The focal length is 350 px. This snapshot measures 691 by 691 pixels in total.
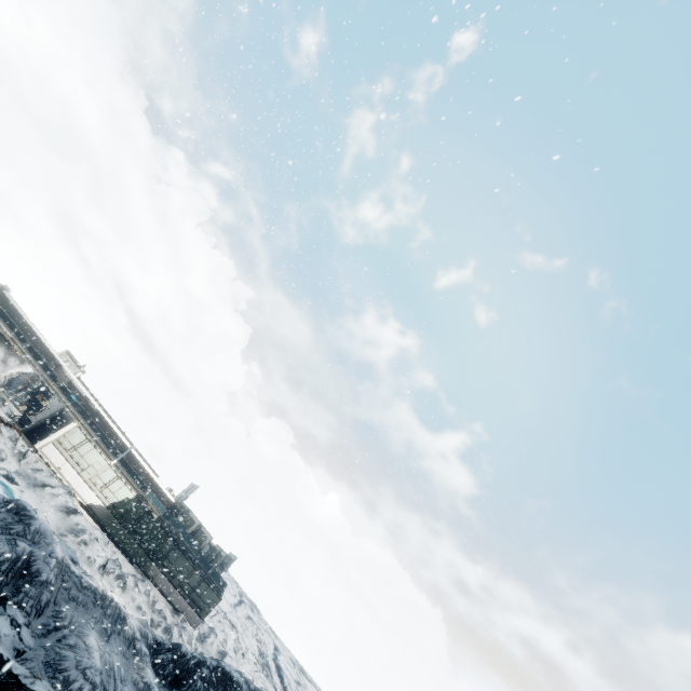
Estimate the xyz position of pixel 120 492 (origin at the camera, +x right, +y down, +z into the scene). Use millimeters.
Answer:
(-17144, 11224, 26312)

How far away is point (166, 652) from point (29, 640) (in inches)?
382

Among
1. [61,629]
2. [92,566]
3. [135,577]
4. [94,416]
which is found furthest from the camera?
[94,416]

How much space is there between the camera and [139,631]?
15789 millimetres

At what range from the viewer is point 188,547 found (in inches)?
1091

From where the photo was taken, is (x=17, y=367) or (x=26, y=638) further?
(x=17, y=367)

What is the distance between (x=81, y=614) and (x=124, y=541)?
1628 cm

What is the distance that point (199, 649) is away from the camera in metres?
26.1

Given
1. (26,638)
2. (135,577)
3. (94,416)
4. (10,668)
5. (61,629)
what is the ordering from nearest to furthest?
1. (10,668)
2. (26,638)
3. (61,629)
4. (135,577)
5. (94,416)

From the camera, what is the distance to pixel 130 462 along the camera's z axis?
94.6 ft

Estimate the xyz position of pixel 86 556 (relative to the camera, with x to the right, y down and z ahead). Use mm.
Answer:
(-15051, 12286, 20109)

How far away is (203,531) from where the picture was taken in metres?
30.5

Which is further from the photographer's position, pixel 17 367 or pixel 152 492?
pixel 152 492

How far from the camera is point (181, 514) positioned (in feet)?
98.2

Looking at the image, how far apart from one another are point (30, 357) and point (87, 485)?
407 inches

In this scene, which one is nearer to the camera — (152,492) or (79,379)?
(152,492)

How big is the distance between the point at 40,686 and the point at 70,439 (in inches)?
900

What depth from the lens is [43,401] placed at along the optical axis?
103 ft

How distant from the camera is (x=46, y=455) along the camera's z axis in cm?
2448

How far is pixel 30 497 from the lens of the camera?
1973 centimetres

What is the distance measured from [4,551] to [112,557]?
52.0ft

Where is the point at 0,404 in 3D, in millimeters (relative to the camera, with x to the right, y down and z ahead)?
(-23853, 4069, 23891)

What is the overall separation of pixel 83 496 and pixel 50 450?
4019mm
